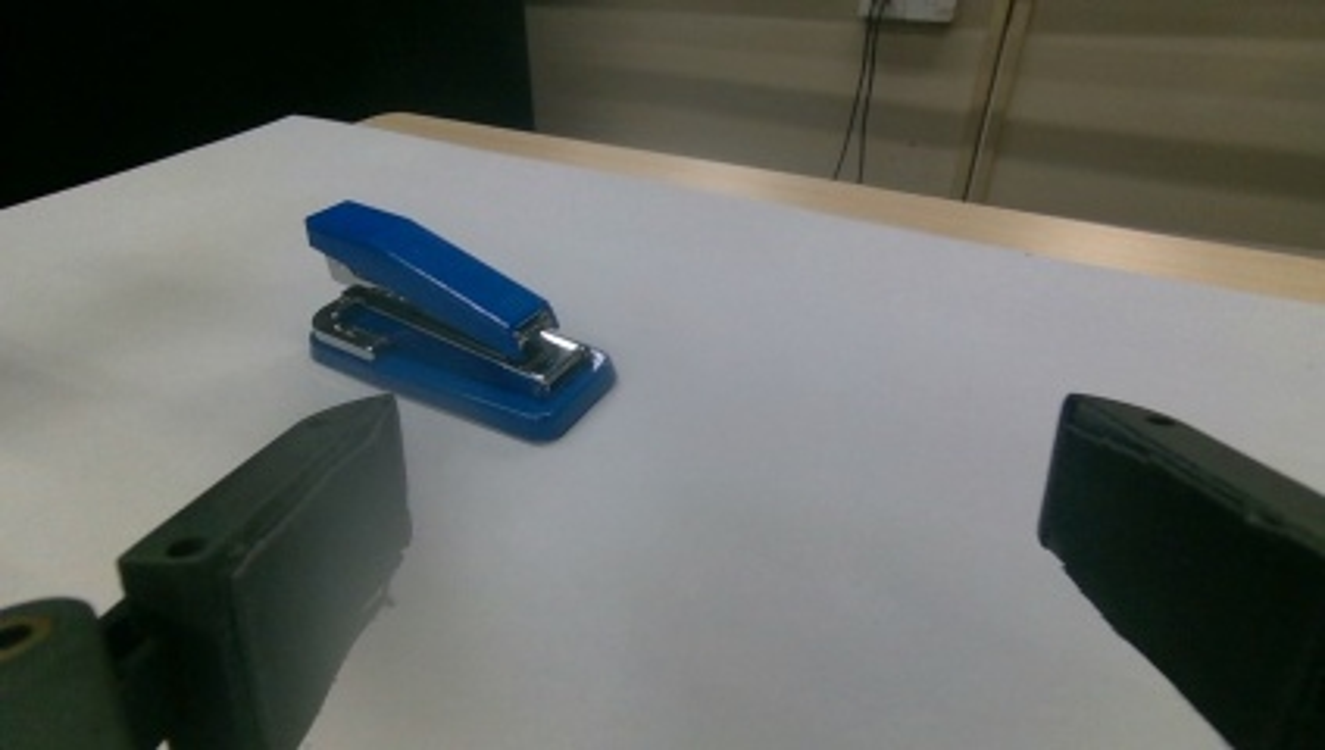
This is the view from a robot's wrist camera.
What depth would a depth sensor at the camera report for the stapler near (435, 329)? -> 0.261 metres.
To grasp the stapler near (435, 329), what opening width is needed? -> 0.057 metres.
